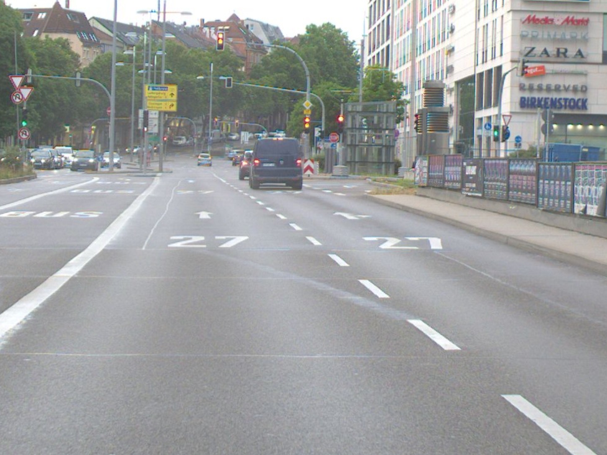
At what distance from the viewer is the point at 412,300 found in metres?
22.5

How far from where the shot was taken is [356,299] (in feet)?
72.4

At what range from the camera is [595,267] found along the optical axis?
94.2 ft

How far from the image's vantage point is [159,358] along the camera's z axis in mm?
15981

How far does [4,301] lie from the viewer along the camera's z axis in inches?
855

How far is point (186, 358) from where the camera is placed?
51.6ft

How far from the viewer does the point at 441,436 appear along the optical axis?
11.5 metres
